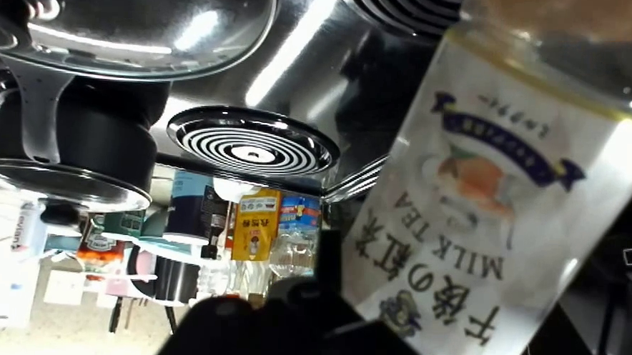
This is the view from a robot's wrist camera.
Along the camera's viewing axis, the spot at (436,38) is 16 inches out.
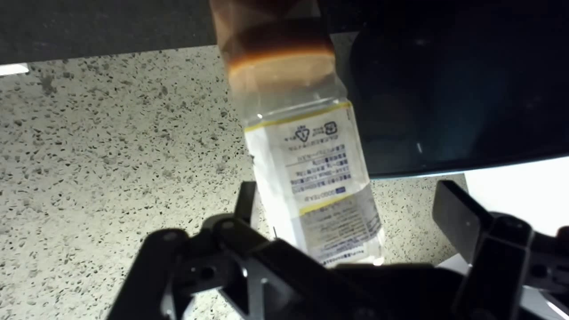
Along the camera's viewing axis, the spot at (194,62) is 13 inches out.
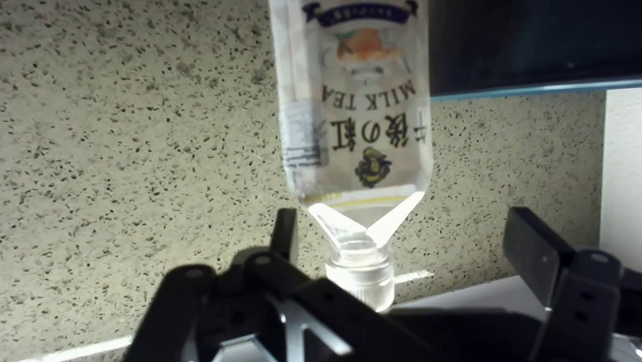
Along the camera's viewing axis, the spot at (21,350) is 10 inches out.
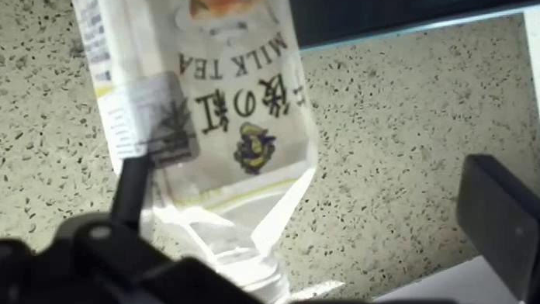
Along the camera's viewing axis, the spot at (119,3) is 6 inches out.
